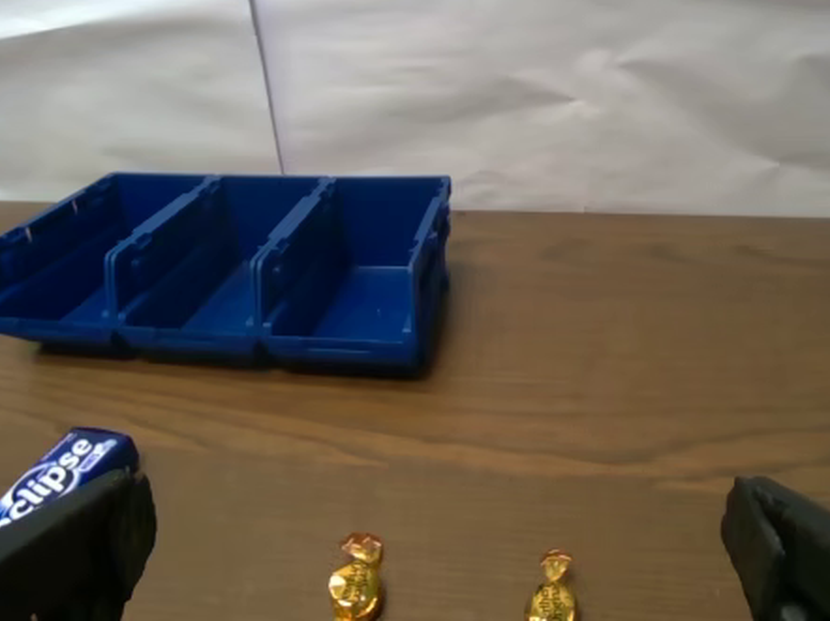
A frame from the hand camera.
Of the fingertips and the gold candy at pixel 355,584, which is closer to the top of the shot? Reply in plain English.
The fingertips are closer to the top edge than the gold candy at pixel 355,584.
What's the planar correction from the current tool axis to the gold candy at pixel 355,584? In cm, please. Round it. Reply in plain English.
In gripper coordinates, pointing the fingers straight at the gold candy at pixel 355,584 calls for a shift of 4 centimeters left and 16 centimeters down.
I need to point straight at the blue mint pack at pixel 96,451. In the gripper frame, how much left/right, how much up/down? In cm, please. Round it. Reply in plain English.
Aligning the claw with the blue mint pack at pixel 96,451 in gripper coordinates takes 18 centimeters left and 15 centimeters down.
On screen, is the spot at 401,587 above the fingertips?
No.
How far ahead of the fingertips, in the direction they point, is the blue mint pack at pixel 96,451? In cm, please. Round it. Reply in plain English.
Ignoring sideways offset, the blue mint pack at pixel 96,451 is ahead of the fingertips along the gripper's pointing direction by 16 centimeters.
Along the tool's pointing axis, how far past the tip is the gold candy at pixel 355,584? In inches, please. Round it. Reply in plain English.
The gold candy at pixel 355,584 lies ahead of the gripper tips, along the gripper axis, by 4 inches.
